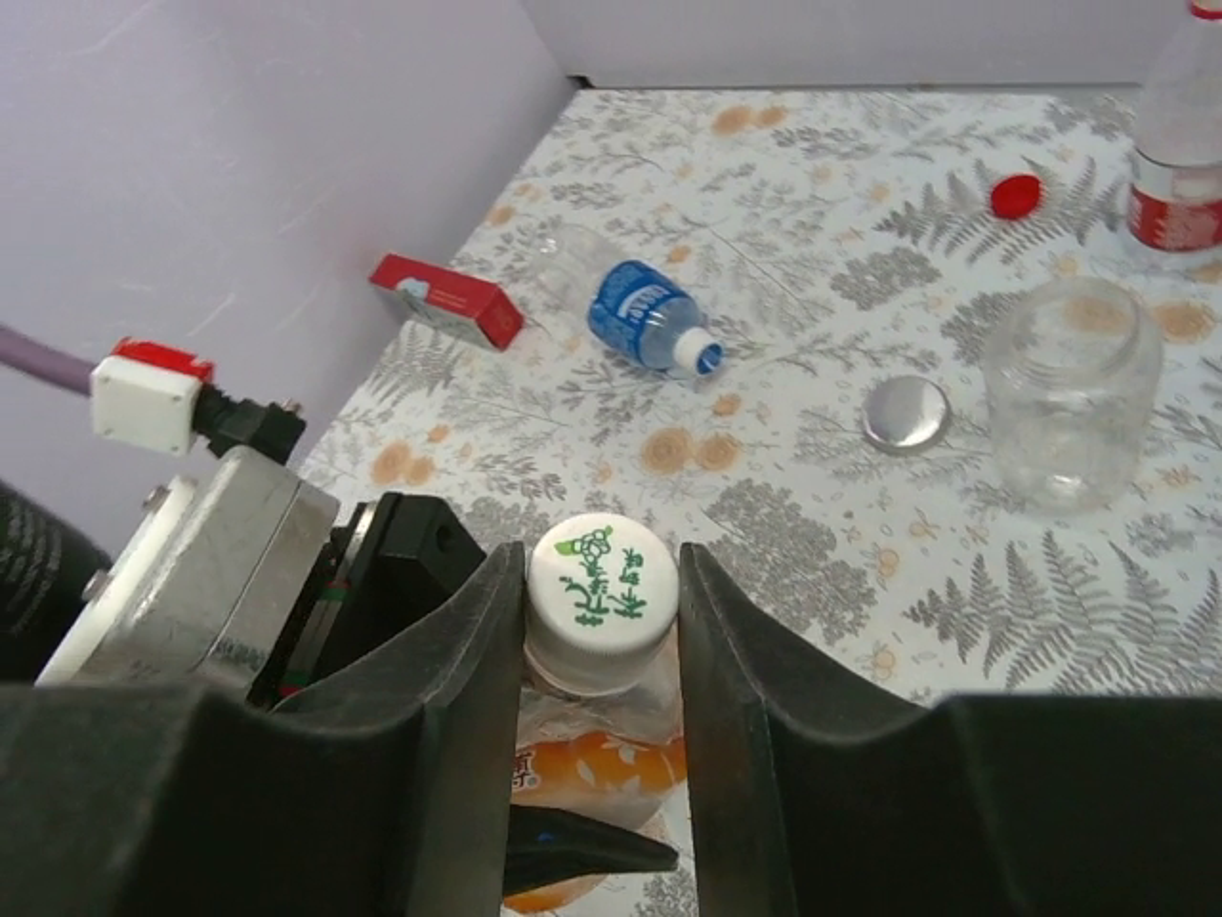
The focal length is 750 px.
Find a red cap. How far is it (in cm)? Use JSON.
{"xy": [1016, 195], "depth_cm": 50.5}
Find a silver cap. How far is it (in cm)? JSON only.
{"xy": [905, 411], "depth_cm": 47.1}
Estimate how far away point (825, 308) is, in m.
0.546
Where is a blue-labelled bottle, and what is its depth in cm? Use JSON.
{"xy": [642, 314], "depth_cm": 54.5}
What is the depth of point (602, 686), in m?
0.116
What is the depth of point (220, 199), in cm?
65.8
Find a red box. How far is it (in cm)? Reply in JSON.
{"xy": [468, 306], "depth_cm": 66.9}
